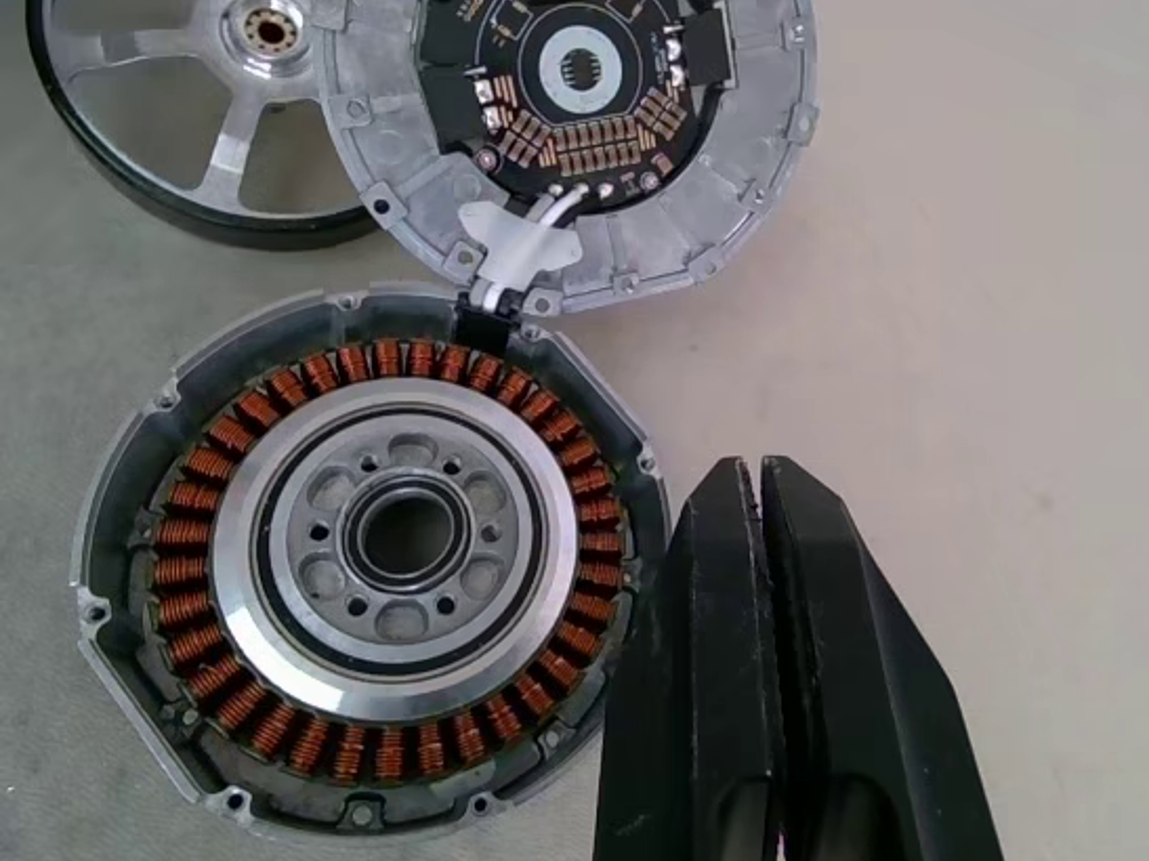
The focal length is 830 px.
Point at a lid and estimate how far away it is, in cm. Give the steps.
Position in the image: (568, 49)
Edge pixels: (320, 88), (813, 88)
Span in pixels = 813 - 320 = 493 px
True span ≈ 9.2 cm
Depth = focal length × true span / span in pixels = 830 × 9.2 / 493 = 15.5 cm
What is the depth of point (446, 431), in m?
0.149
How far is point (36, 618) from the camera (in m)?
0.140
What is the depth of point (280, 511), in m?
0.135
